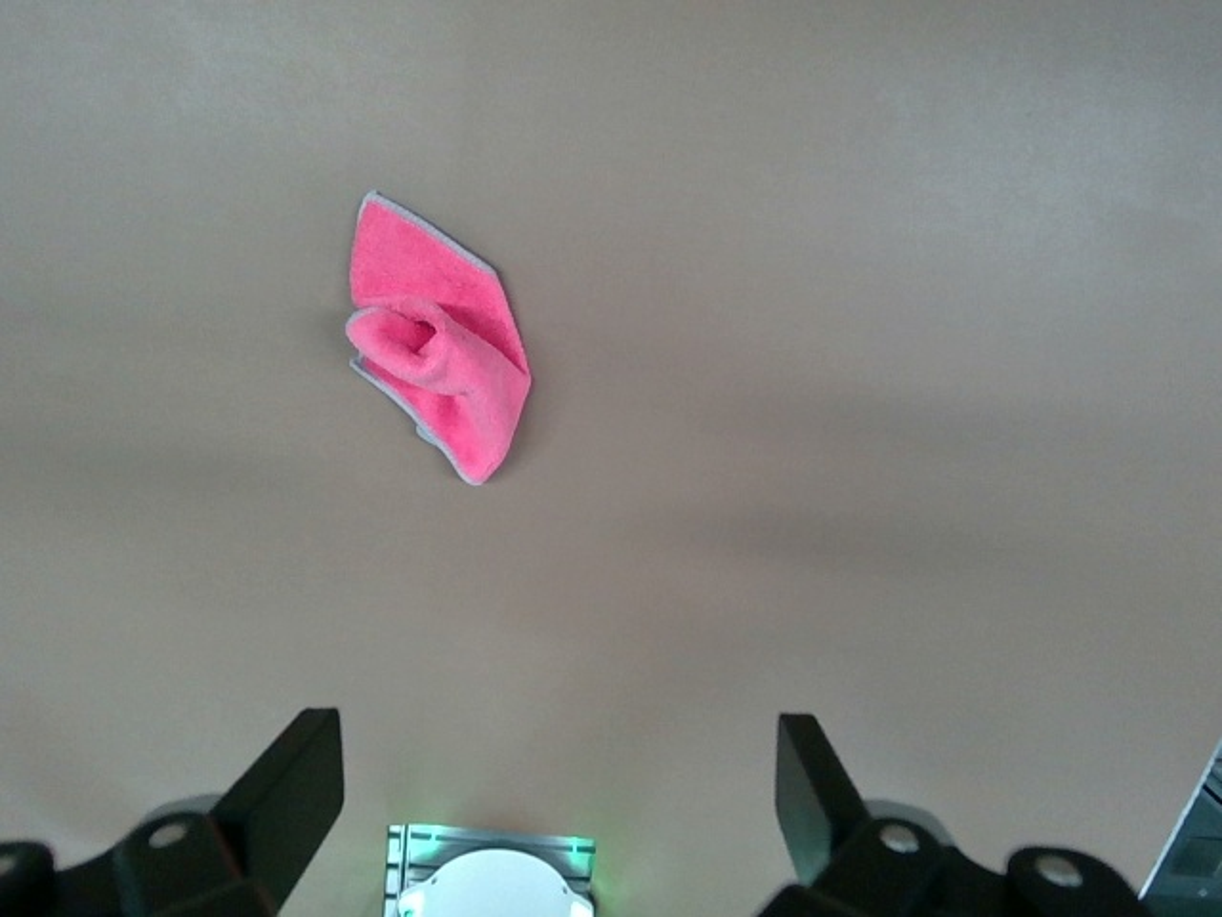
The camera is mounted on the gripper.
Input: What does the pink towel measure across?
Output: Around 16.1 cm across.
